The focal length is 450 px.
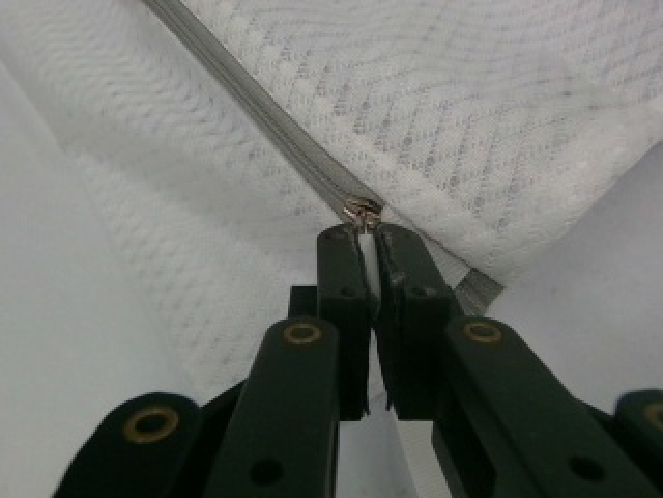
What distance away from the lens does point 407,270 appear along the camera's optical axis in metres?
0.082

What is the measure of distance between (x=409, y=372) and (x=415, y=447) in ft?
0.155

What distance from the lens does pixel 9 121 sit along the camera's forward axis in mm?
191

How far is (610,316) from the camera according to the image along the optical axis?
10.7 centimetres

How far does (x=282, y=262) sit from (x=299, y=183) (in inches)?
1.00

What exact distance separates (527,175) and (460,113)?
0.023 m

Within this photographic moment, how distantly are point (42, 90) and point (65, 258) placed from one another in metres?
0.079

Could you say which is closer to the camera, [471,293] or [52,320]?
[471,293]

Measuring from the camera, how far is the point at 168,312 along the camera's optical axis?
0.144 metres

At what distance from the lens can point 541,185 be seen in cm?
11.0

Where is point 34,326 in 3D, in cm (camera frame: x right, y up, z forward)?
(-10.4, -2.7, 15.8)

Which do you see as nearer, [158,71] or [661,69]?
[661,69]

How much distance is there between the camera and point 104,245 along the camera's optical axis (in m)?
0.158

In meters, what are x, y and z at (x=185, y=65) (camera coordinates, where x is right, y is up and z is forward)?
(-0.054, 0.068, 0.166)

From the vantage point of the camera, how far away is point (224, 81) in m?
0.154

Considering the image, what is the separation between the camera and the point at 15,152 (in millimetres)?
185
